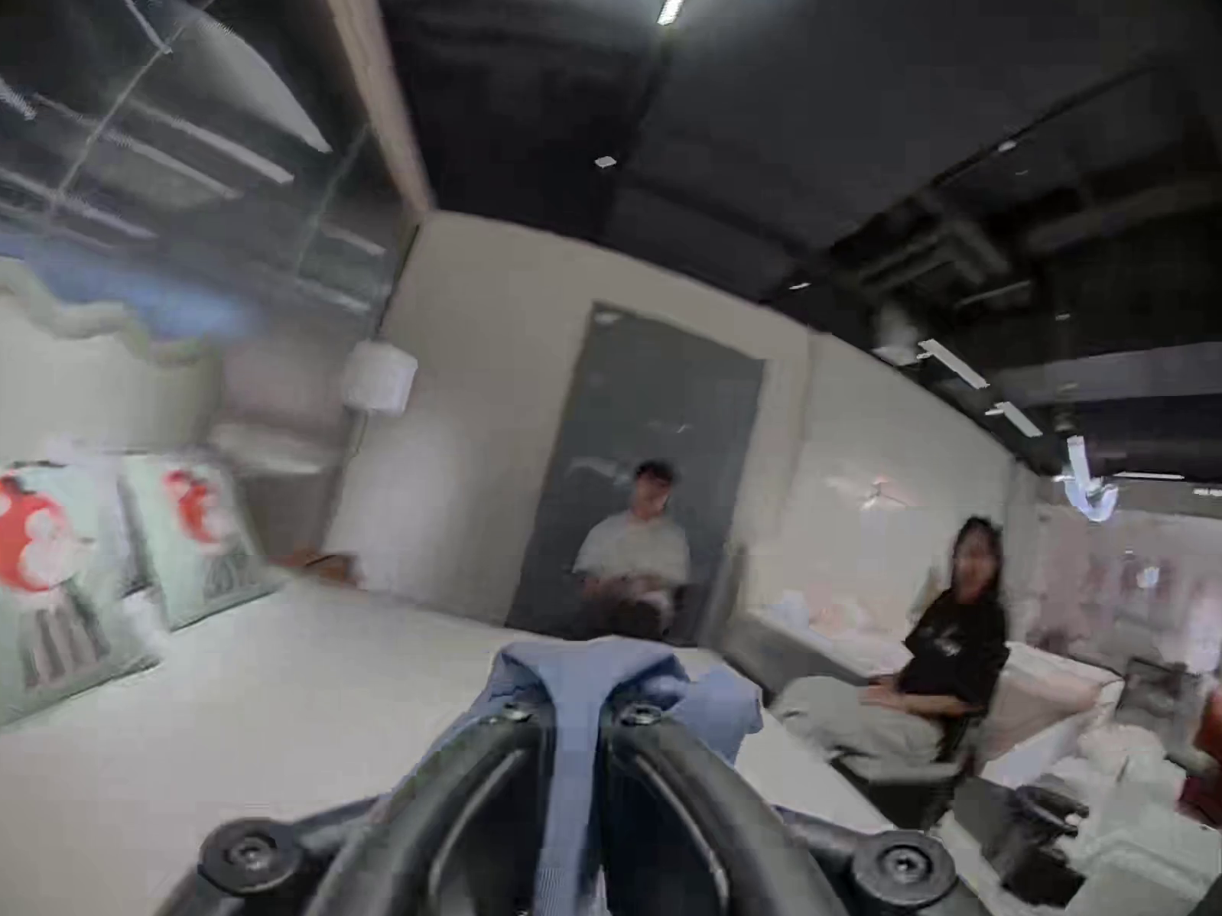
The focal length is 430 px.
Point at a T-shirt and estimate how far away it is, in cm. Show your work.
Position in the image: (625, 544)
Endpoints: (584, 541), (688, 552)
Size in the image = sqrt((688 - 584)^2 + (552 - 541)^2) = 105 px
Actual size: about 50.0 cm
Depth = focal length * actual size / size in the image = 430 * 50.0 / 105 = 204.8 cm
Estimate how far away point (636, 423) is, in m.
2.973
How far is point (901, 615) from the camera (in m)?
3.046
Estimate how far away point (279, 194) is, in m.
1.100
